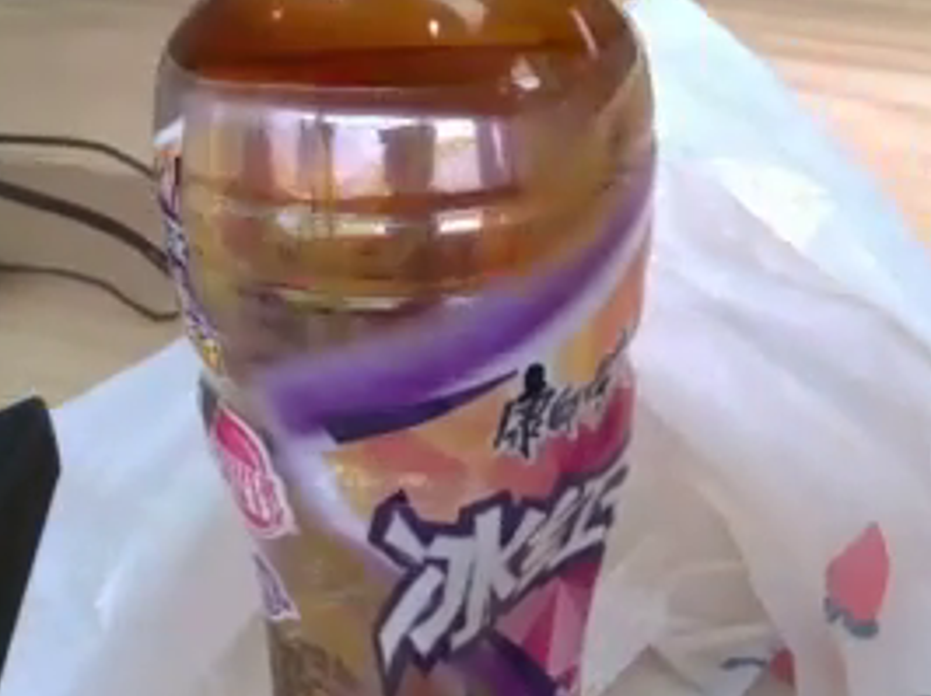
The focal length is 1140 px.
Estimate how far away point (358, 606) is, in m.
0.144
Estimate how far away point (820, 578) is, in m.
0.263
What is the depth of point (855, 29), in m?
0.392
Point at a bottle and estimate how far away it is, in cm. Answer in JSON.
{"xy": [407, 89], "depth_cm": 10.6}
